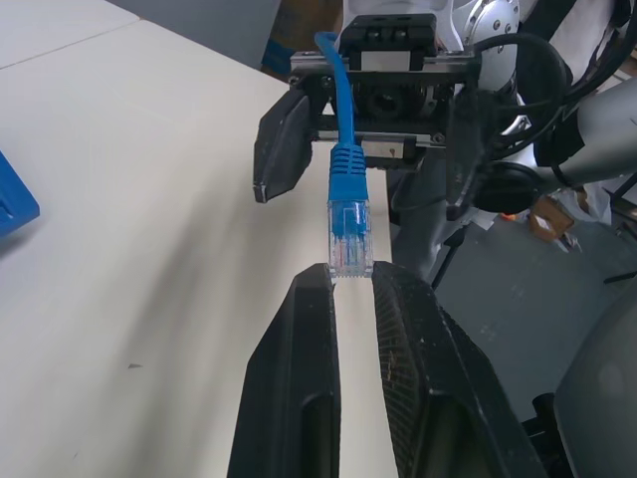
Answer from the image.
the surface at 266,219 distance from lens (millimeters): 329
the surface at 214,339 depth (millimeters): 234
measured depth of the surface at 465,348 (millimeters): 65
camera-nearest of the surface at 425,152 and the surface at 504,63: surface at 425,152
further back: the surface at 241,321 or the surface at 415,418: surface at 241,321
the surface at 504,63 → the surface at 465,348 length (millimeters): 300
